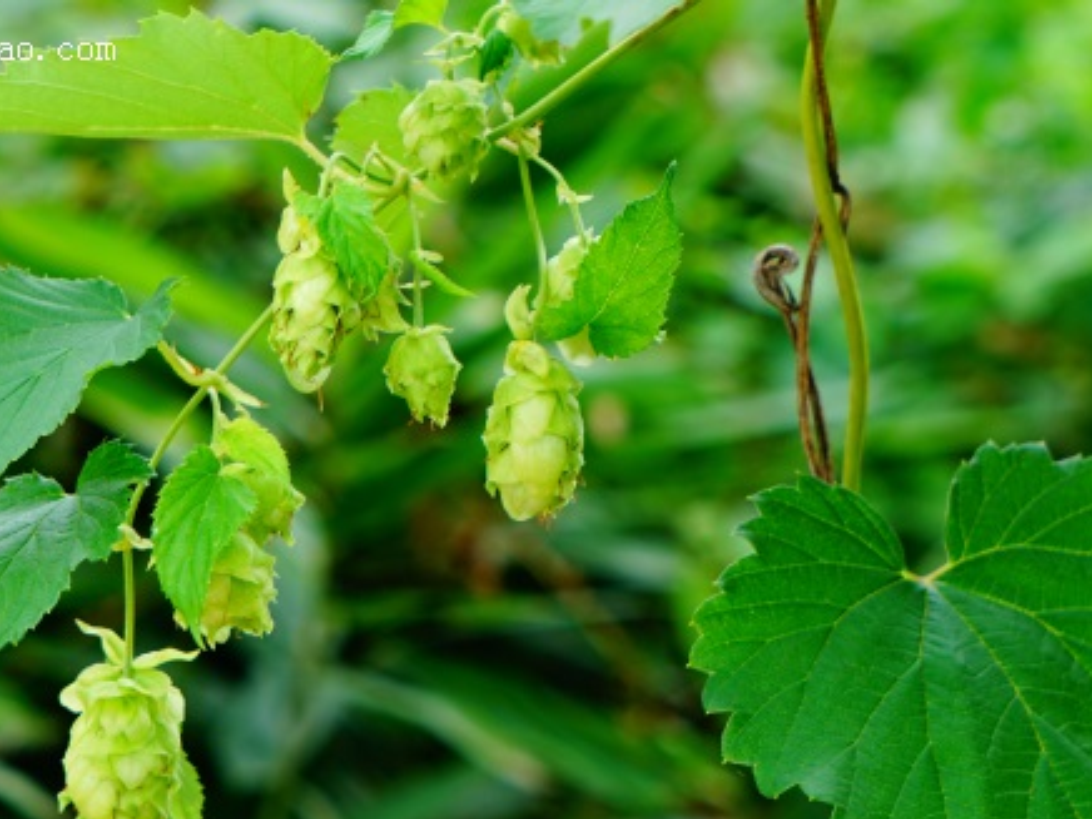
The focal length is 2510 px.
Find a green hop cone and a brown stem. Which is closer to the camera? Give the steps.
Green hop cone: pixel (128, 752), depth ~ 41.2 cm
Brown stem: pixel (802, 349), depth ~ 47.8 cm
Compare the depths: 41.2 < 47.8
Answer: green hop cone
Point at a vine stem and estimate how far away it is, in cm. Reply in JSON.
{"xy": [156, 462], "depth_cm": 40.8}
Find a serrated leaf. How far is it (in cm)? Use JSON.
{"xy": [151, 86], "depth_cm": 43.4}
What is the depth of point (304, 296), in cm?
40.2
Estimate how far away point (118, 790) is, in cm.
41.2
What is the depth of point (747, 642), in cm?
45.4
